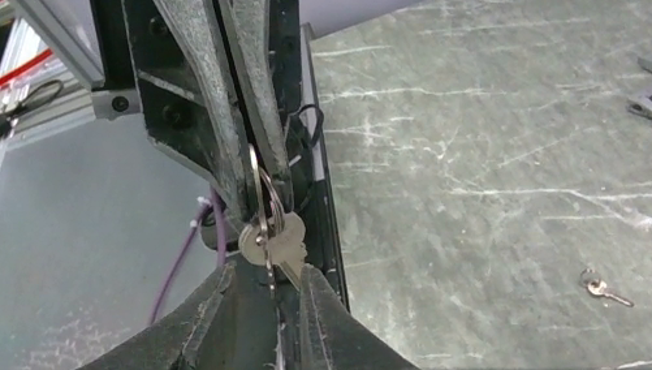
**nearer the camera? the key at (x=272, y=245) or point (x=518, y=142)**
the key at (x=272, y=245)

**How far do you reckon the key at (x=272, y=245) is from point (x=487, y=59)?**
0.562 meters

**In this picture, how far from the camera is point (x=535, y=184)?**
0.540 meters

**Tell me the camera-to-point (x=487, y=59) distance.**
0.655 meters

